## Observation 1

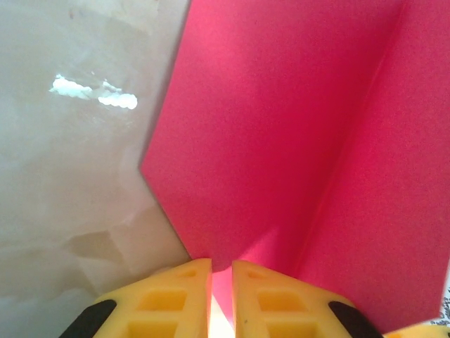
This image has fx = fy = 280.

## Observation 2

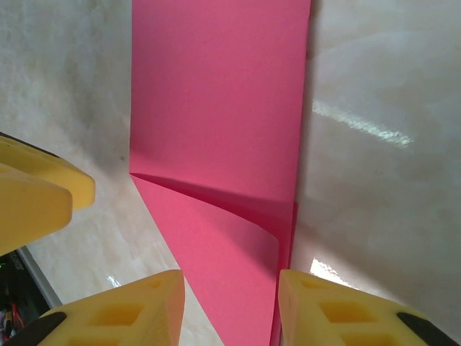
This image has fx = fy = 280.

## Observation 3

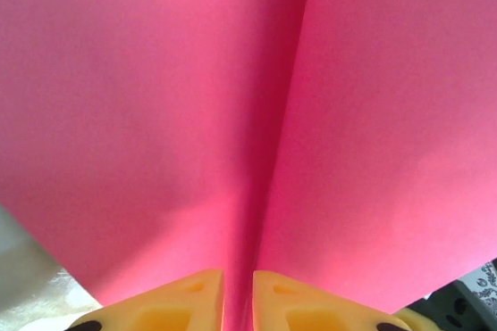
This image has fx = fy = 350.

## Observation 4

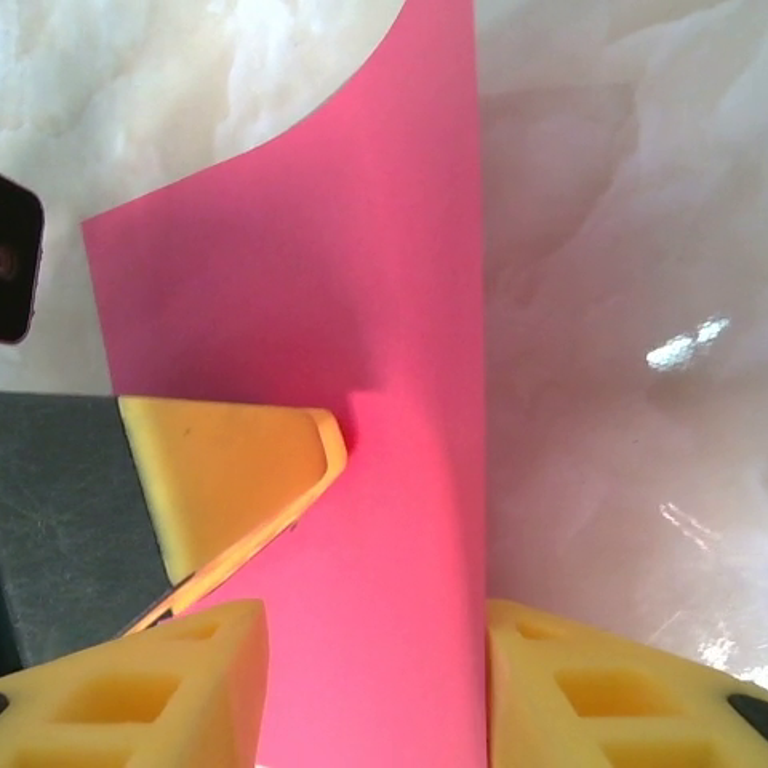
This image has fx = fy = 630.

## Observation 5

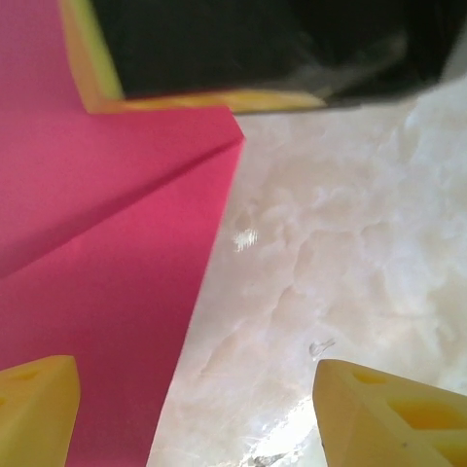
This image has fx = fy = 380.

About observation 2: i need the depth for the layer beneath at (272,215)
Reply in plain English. That's 122 mm.
